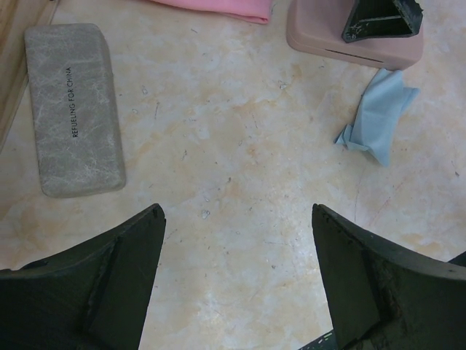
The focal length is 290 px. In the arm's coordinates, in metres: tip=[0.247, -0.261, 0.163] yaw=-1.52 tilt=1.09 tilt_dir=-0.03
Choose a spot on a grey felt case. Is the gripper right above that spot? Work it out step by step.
Grey felt case: at (78, 138)
Where the gripper would land: (217, 224)
Gap right in the picture: about -0.128 m
Gap up in the picture: about 0.072 m
Picture right, in the arm's axes = (cos(yaw), sin(yaw)) = (cos(-1.52), sin(-1.52)) = (0.051, -0.999)
Picture up, in the arm's axes = (-sin(yaw), cos(yaw)) = (0.999, 0.051)
Move = gap right * picture right + gap up * picture up = -0.128 * (0.051, -0.999) + 0.072 * (0.999, 0.051) = (0.065, 0.132) m
Target = tip + move = (0.247, -0.261) + (0.065, 0.132) = (0.312, -0.129) m
Distance to move = sqrt(0.065^2 + 0.132^2) = 0.147 m
Lined up (within 0.02 m)? 0.147 >= 0.02, so no
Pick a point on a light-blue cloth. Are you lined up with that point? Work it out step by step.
Light-blue cloth: at (386, 100)
Where the gripper would land: (217, 224)
Gap right in the picture: about 0.202 m
Gap up in the picture: about 0.149 m
Picture right, in the arm's axes = (cos(yaw), sin(yaw)) = (cos(-1.52), sin(-1.52)) = (0.051, -0.999)
Picture up, in the arm's axes = (-sin(yaw), cos(yaw)) = (0.999, 0.051)
Move = gap right * picture right + gap up * picture up = 0.202 * (0.051, -0.999) + 0.149 * (0.999, 0.051) = (0.159, -0.194) m
Target = tip + move = (0.247, -0.261) + (0.159, -0.194) = (0.406, -0.455) m
Distance to move = sqrt(0.159^2 + (-0.194)^2) = 0.251 m
Lined up (within 0.02 m)? 0.251 >= 0.02, so no
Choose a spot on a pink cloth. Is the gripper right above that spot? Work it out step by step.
Pink cloth: at (255, 11)
Where the gripper would land: (217, 224)
Gap right in the picture: about 0.036 m
Gap up in the picture: about 0.236 m
Picture right, in the arm's axes = (cos(yaw), sin(yaw)) = (cos(-1.52), sin(-1.52)) = (0.051, -0.999)
Picture up, in the arm's axes = (-sin(yaw), cos(yaw)) = (0.999, 0.051)
Move = gap right * picture right + gap up * picture up = 0.036 * (0.051, -0.999) + 0.236 * (0.999, 0.051) = (0.238, -0.024) m
Target = tip + move = (0.247, -0.261) + (0.238, -0.024) = (0.485, -0.285) m
Distance to move = sqrt(0.238^2 + (-0.024)^2) = 0.239 m
Lined up (within 0.02 m)? 0.239 >= 0.02, so no
